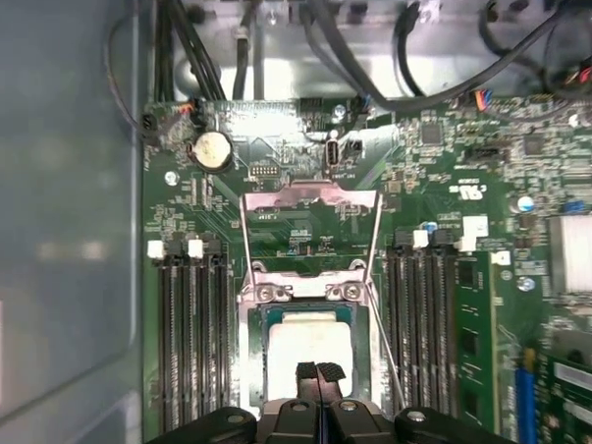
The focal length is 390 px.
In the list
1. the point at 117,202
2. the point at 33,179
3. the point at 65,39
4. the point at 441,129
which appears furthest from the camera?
the point at 441,129

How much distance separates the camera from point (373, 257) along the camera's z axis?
8.38 inches

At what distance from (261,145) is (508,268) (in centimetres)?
15.3

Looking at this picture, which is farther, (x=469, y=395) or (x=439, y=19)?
(x=439, y=19)

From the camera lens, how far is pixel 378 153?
0.721ft

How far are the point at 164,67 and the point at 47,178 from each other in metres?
0.128

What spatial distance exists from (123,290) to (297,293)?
8.9 centimetres

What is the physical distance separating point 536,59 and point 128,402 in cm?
29.4

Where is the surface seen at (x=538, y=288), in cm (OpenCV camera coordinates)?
(13.4, 3.7, 21.4)

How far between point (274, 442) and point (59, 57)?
152 millimetres

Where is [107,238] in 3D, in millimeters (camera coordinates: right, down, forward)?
(-87, 8, 179)

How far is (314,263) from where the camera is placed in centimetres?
21.3

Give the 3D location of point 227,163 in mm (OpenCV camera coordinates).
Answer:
(-38, -32, 214)

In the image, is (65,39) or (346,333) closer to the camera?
(65,39)

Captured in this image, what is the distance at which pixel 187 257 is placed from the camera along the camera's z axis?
0.205m

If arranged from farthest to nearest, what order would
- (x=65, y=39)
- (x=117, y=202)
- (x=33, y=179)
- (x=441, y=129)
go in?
1. (x=441, y=129)
2. (x=117, y=202)
3. (x=65, y=39)
4. (x=33, y=179)

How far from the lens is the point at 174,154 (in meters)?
0.218

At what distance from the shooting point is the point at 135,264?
0.680 feet

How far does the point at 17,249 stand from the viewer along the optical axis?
11.9 centimetres

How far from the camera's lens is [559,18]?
204 mm

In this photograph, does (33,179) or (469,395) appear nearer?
(33,179)

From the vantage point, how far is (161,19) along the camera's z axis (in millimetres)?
238

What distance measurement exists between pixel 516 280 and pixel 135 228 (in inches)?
8.29
